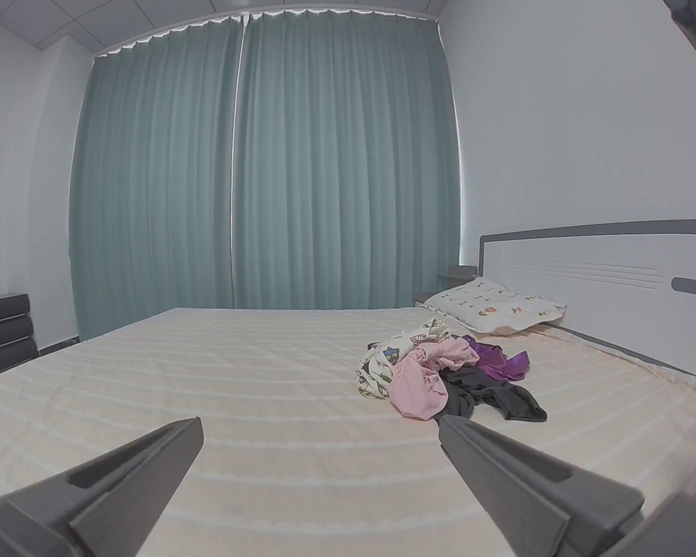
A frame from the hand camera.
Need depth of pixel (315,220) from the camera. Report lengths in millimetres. Maybe 1797 mm.
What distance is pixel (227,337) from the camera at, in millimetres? 884 mm, roughly.
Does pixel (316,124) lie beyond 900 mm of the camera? Yes
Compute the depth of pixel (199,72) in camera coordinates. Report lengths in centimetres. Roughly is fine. Estimated at 157 cm.
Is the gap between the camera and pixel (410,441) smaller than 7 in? No
